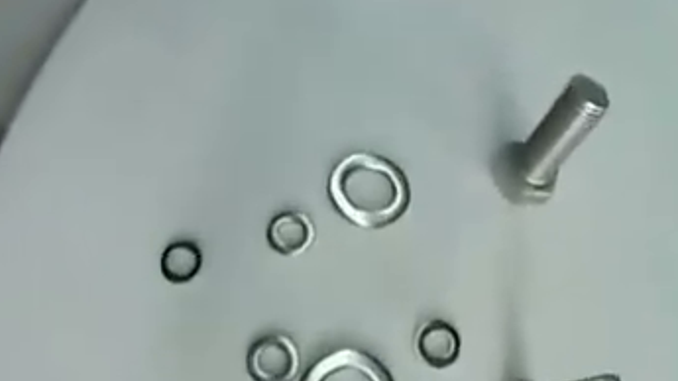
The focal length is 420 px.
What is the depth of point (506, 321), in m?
0.150
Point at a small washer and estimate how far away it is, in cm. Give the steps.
Pixel: (356, 163)
Endpoints: (329, 190), (407, 190)
Apparent size = 407 - 329 = 78 px
Physical size ~ 3.5 cm
Distance from the camera = focal length * physical size / apparent size = 420 * 3.5 / 78 = 18.8 cm
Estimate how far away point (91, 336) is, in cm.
15.1
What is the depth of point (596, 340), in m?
0.144
